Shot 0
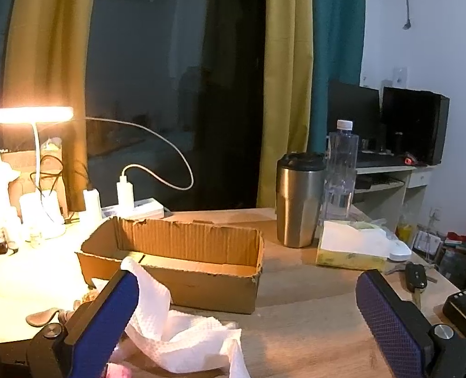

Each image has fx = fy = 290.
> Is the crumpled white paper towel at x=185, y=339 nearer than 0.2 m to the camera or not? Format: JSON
{"value": false}
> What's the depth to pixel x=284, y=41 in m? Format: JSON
{"value_m": 0.946}
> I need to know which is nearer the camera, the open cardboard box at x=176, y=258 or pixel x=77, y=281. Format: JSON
{"value": "pixel x=77, y=281"}
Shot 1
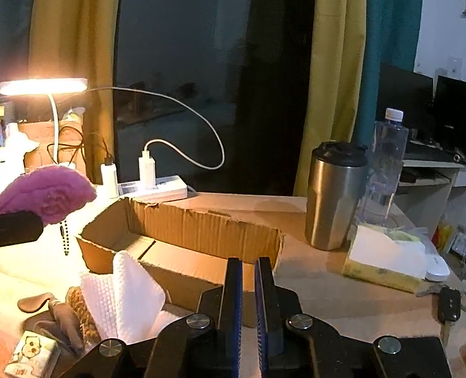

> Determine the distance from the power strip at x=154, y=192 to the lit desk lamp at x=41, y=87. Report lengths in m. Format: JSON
{"value_m": 0.304}
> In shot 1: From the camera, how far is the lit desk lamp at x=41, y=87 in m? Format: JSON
{"value_m": 0.356}
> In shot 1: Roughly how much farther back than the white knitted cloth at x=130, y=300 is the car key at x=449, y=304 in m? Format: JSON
{"value_m": 0.040}
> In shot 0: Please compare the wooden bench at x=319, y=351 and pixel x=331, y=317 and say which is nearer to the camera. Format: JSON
{"value": "wooden bench at x=319, y=351"}
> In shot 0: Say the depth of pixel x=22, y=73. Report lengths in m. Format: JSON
{"value_m": 0.523}
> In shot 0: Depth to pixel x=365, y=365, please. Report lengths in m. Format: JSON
{"value_m": 0.250}
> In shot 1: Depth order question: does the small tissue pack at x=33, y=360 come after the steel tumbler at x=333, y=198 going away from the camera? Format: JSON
{"value": false}
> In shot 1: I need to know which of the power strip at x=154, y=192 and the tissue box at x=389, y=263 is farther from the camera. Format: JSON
{"value": "power strip"}
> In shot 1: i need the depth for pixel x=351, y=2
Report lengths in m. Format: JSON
{"value_m": 0.781}
